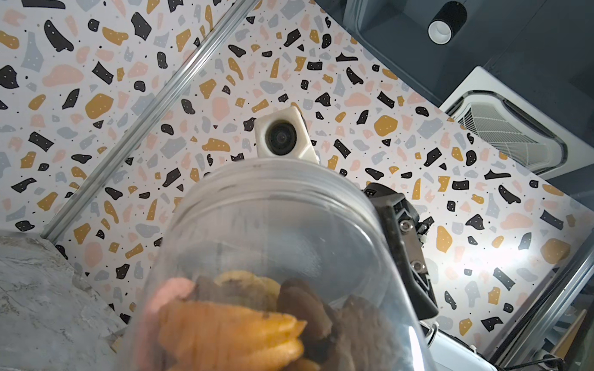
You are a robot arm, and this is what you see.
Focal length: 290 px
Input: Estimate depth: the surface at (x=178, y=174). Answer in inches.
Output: 29.7
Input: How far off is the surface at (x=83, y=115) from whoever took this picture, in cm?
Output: 61.9
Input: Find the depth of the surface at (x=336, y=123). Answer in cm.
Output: 80.8
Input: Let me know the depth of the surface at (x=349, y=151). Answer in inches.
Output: 31.2
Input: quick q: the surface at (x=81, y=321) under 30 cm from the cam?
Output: Nope.
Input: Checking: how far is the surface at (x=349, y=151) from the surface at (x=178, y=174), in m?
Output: 0.455
